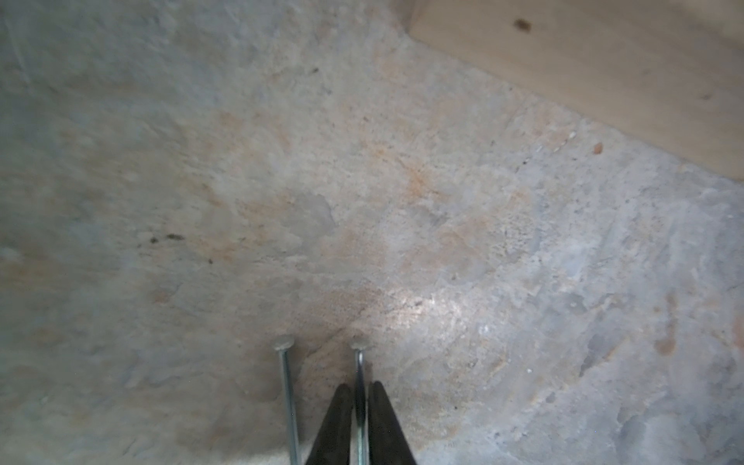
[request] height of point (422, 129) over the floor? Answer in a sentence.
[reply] Its height is 0mm.
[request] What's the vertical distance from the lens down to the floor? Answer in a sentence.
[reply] The camera is at 81mm.
